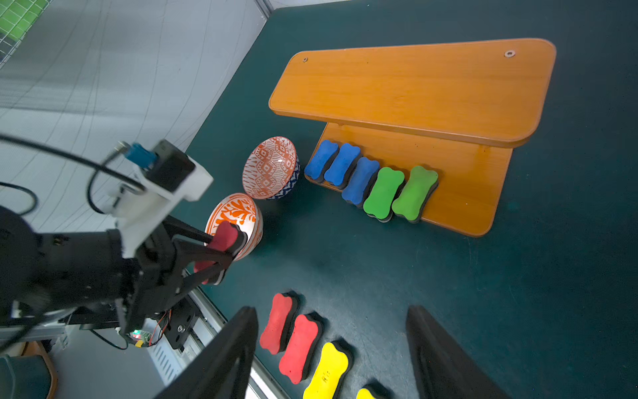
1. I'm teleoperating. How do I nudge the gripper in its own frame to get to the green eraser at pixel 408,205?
11.1 centimeters right / 5.8 centimeters down / 20.4 centimeters forward
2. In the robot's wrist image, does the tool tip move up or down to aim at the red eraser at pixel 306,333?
down
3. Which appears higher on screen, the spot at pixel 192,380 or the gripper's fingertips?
the gripper's fingertips
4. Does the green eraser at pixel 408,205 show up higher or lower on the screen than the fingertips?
higher
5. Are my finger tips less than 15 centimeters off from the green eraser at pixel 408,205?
no
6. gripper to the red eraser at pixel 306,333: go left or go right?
left
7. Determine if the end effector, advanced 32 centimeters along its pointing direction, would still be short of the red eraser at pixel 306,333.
no
